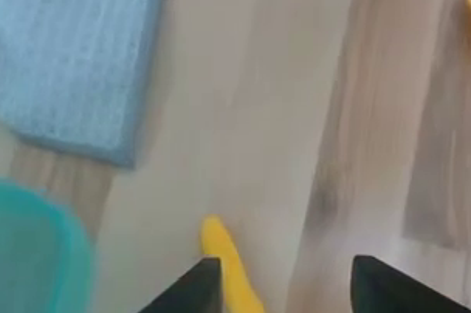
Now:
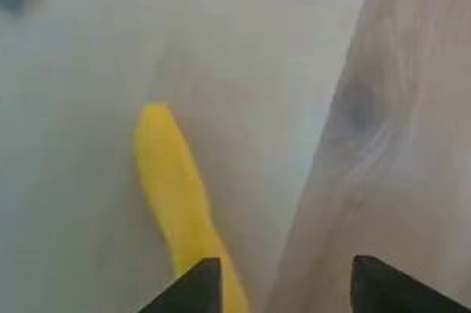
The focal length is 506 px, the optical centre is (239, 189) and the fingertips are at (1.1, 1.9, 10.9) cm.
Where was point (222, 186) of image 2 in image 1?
[250, 257]
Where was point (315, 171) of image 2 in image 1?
[302, 243]
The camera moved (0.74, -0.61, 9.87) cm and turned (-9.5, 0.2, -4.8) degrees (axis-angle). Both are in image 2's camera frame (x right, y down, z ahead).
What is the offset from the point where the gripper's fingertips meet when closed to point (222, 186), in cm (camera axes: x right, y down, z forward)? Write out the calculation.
Same point in image 1: (250, 257)
Lens distortion: small
Without the rotation = (250, 257) rotated by (9.5, -0.2, 4.8) degrees = (246, 173)
Shift in x = 246 − 222 = 24 px
Pixels from centre = 246 − 239 = 7 px
Depth = (focal length × move right − pixels from centre × move ahead) / shift = (506 × 0.74 − 7 × 9.87) / 24 = (374.44 − 69.09) / 24 = 305.35 / 24 = 12.7 cm
Right of the camera = (x − centre x) × depth / focal length = (222 − 239) × 12.7 / 506 = -0.4 cm
Down from the camera = (y − centre y) × depth / focal length = (186 − 189) × 12.7 / 506 = -0.1 cm
From the fingertips = (right, down, depth) − fingertips = (-0.4, -0.1, 12.7) − (1.1, 1.9, 10.9) = (-1.5, -2.0, 1.8) cm
Between the fingers? no
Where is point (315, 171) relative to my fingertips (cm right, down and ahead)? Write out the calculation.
Same point in image 1: (302, 243)
Lens distortion: small
Without the rotation = (302, 243) rotated by (9.5, -0.2, 4.8) degrees = (299, 164)
Shift in x = 299 − 315 = -16 px
Pixels from centre = 299 − 239 = 60 px
Depth = (focal length × move right − pixels from centre × move ahead) / shift = (506 × 0.74 − 60 × 9.87) / (-16) = (374.44 − 592.2) / (-16) = -217.76 / (-16) = 13.6 cm
Right of the camera = (x − centre x) × depth / focal length = (315 − 239) × 13.6 / 506 = 2.0 cm
Down from the camera = (y − centre y) × depth / focal length = (171 − 189) × 13.6 / 506 = -0.5 cm
From the fingertips = (right, down, depth) − fingertips = (2.0, -0.5, 13.6) − (1.1, 1.9, 10.9) = (0.9, -2.4, 2.7) cm
Between the fingers? no
